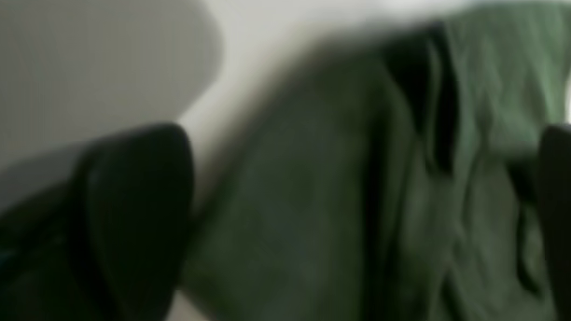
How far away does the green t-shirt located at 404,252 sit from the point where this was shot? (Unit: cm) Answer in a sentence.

The depth is 21.5 centimetres.

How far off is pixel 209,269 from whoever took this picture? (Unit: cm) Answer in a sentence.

I'd estimate 15.8 centimetres.

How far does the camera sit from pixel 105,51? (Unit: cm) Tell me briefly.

Around 12.8 centimetres.

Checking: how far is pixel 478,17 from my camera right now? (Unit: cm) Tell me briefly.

Looks like 22.2 centimetres.

